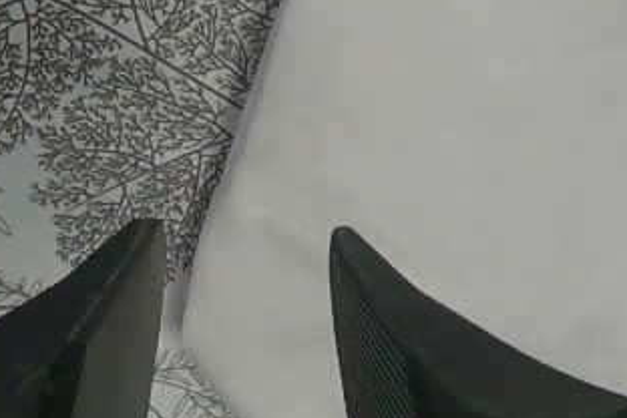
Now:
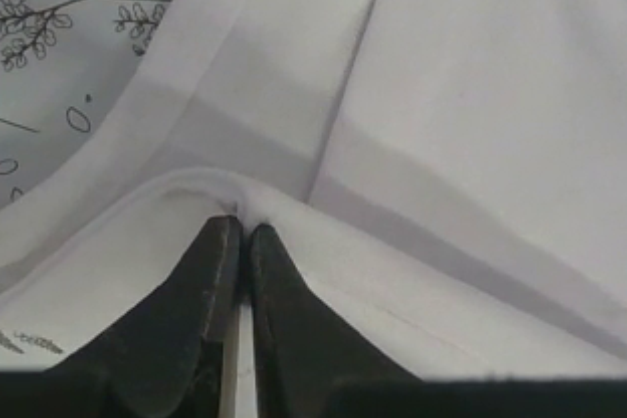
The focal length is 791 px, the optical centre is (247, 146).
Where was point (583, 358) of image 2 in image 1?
out of view
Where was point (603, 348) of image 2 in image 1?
out of view
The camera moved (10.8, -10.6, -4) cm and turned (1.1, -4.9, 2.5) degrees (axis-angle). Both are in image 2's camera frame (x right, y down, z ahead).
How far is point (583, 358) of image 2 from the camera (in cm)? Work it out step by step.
Match in image 1: out of view, so can't triangulate
Depth ≈ 23.3 cm
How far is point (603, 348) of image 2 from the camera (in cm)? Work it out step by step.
Match in image 1: out of view, so can't triangulate
Depth ≈ 23.4 cm
